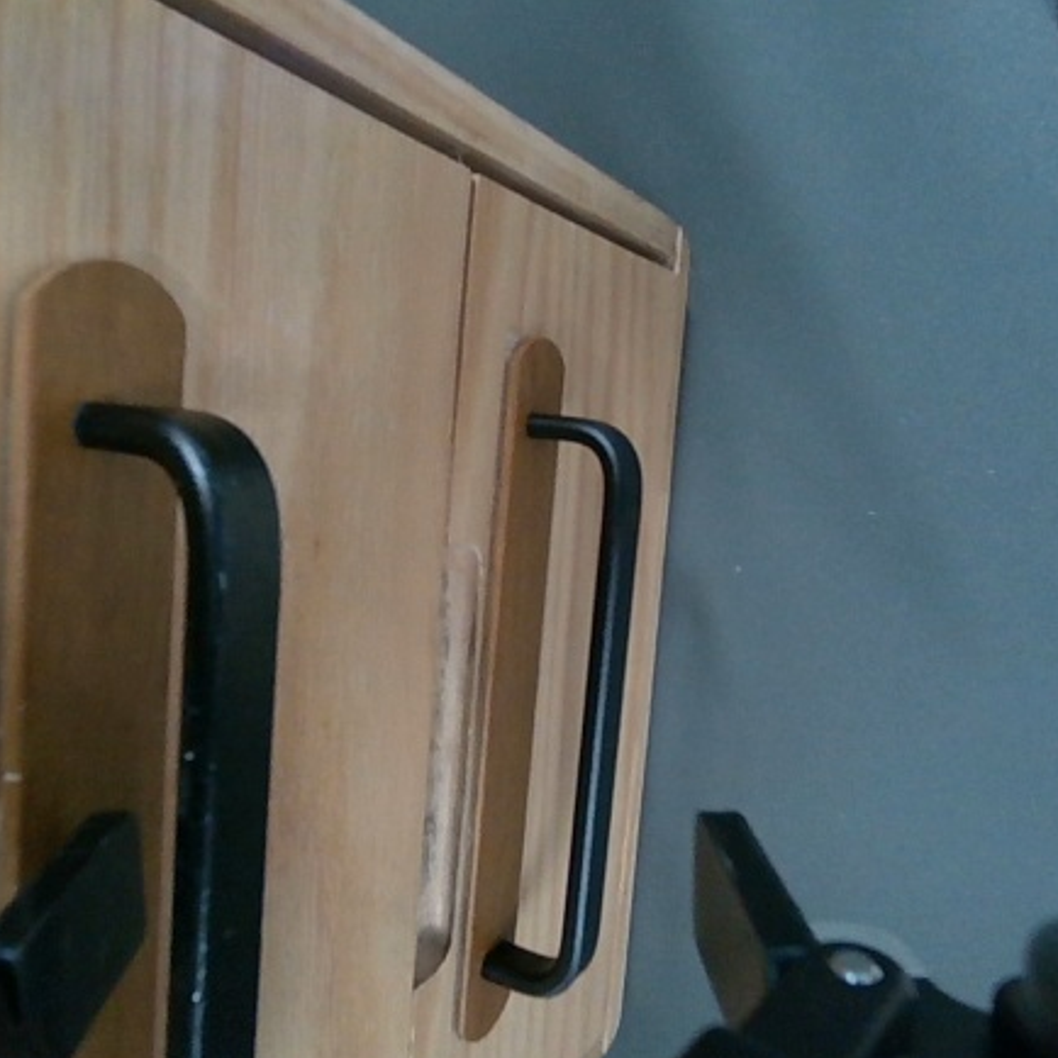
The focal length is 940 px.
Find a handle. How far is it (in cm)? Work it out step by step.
Pixel: (208, 457)
Edges: (168, 409), (255, 1037)
Span in the image = sqrt((255 - 168)^2 + (1037 - 409)^2) = 634 px
Actual span ≈ 9.4 cm
Distance from the camera = focal length * actual span / span in the image = 940 * 9.4 / 634 = 13.9 cm
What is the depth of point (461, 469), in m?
0.239
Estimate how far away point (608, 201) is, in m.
0.304
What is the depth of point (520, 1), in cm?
40.3
